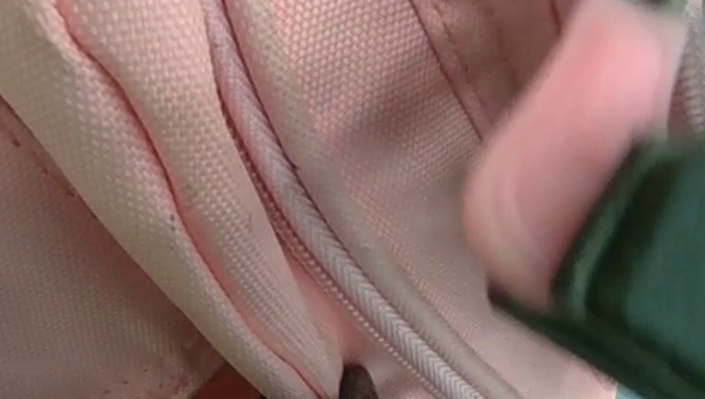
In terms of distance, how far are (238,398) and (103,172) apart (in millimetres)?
44

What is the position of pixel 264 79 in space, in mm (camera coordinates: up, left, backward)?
(17, 13, -108)

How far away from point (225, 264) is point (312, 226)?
16mm

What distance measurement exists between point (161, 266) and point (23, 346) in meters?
0.035

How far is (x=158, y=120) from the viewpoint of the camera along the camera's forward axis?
0.099m

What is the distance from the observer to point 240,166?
4.23 inches

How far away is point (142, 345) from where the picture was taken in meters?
0.120

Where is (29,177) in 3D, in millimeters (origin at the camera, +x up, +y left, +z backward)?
(3, 48, -110)

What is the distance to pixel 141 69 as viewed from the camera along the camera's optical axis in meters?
0.096

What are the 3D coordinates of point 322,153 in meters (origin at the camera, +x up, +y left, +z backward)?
(0.007, 0.005, -0.116)

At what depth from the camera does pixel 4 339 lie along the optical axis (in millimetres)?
120

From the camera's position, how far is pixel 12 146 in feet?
0.354

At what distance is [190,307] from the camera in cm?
10.6

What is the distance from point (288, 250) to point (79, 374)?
41mm

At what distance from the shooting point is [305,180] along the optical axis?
115 millimetres

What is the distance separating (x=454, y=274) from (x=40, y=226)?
71 millimetres

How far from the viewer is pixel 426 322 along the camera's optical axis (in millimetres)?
131

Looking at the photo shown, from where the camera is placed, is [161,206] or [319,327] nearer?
[161,206]

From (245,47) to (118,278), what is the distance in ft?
0.136
